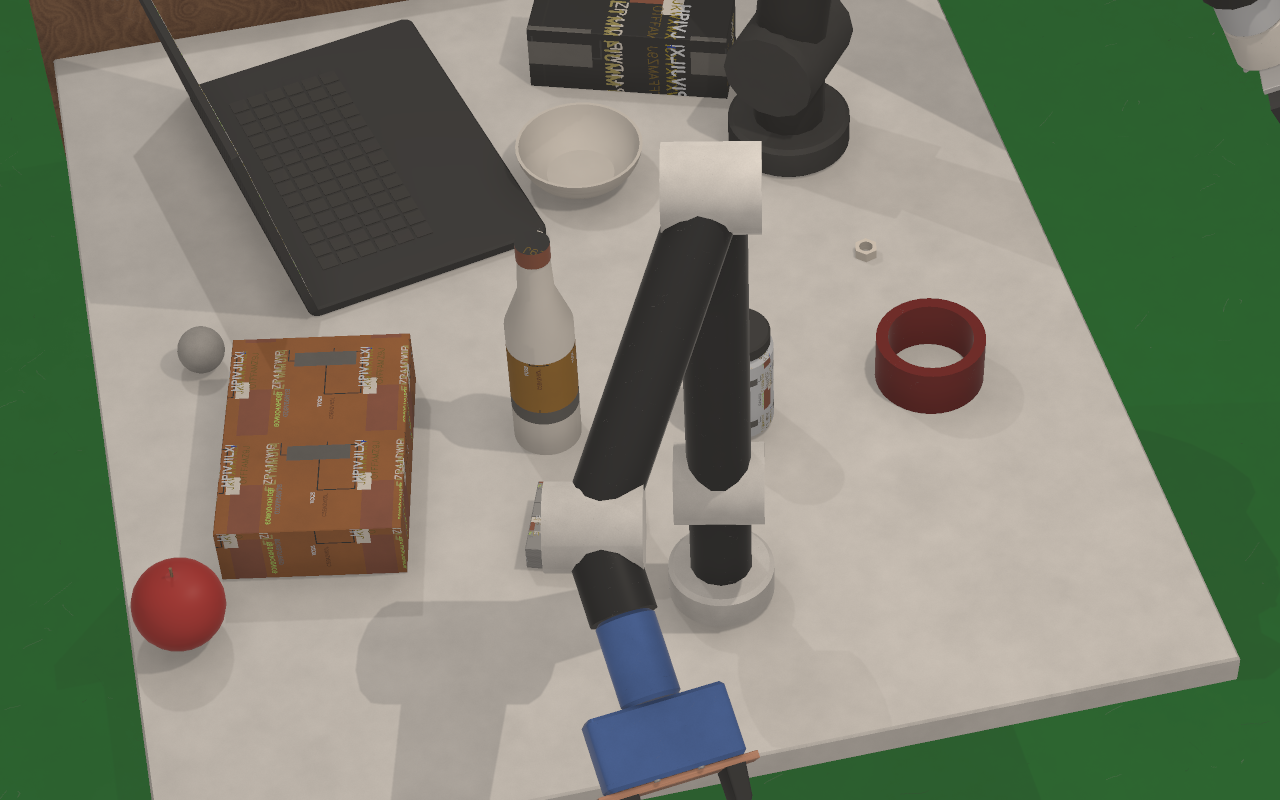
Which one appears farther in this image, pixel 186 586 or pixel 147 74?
pixel 147 74

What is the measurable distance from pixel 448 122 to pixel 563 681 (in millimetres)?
695

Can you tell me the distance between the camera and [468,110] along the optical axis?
2.947 metres

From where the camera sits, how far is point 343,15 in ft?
10.081

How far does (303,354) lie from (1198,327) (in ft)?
5.050

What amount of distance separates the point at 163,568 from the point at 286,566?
117 mm

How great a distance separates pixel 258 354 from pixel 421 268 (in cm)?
20.9

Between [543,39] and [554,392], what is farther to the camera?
[543,39]

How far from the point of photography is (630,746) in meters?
2.141

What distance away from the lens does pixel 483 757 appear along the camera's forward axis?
242.3cm

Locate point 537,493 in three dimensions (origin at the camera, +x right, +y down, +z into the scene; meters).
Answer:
(-0.088, 0.080, 2.581)

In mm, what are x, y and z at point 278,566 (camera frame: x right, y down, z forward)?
(-307, 142, 2550)

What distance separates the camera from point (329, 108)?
2955mm

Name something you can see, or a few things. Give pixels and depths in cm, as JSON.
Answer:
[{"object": "ball", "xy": [201, 349], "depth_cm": 270.0}, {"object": "box", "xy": [632, 45], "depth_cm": 292.9}]

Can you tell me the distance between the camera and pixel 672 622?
8.240 ft

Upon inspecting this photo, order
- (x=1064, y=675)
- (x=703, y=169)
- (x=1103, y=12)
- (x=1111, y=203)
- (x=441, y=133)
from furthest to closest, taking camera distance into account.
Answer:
(x=1103, y=12) > (x=1111, y=203) > (x=441, y=133) > (x=1064, y=675) > (x=703, y=169)

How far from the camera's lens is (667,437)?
104.55 inches

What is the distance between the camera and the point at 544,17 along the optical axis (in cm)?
294.4
